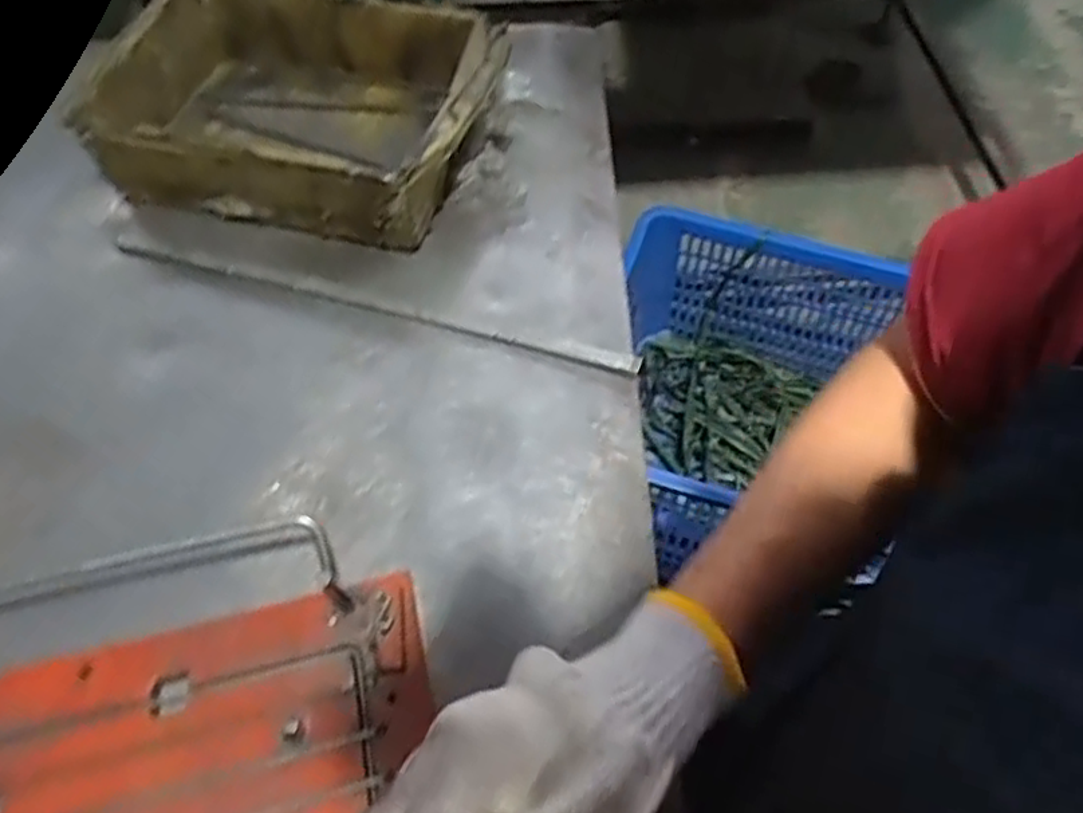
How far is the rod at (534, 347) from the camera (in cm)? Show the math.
Edges: (115, 238), (637, 371)
Real size ≈ 34.6 cm
Size in pixels = √((637 − 115)² + (371 − 238)²) = 539 px
Focal length ≈ 830 px
Distance = focal length × real size ÷ size in pixels = 830 × 34.6 ÷ 539 = 53.3 cm
